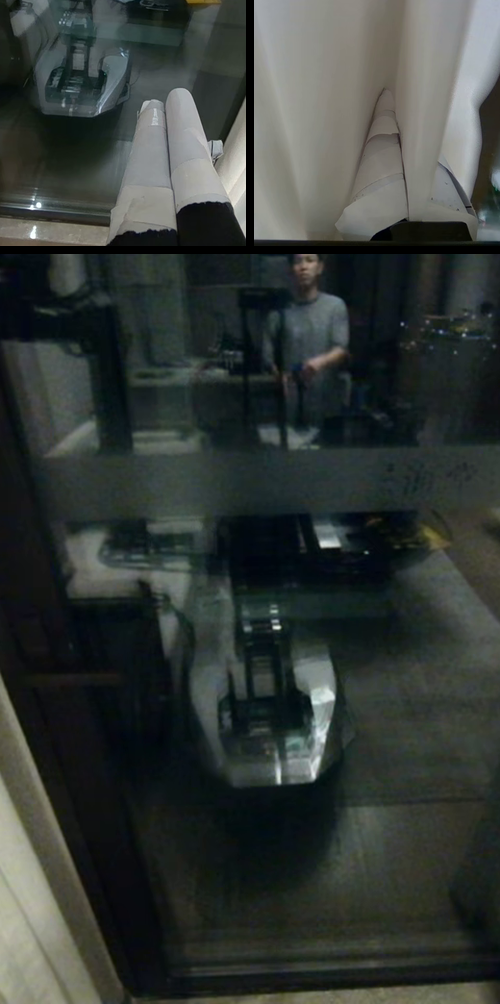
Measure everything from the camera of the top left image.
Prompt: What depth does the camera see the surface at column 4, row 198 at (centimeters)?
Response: About 112 centimeters.

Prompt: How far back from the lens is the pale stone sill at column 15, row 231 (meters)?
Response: I'd estimate 1.09 meters.

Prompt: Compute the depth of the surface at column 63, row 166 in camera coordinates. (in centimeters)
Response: It's 95 centimeters away.

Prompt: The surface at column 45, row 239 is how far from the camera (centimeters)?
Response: 107 centimeters or so.

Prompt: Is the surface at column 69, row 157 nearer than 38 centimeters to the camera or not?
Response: no

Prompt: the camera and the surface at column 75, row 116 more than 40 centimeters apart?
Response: yes

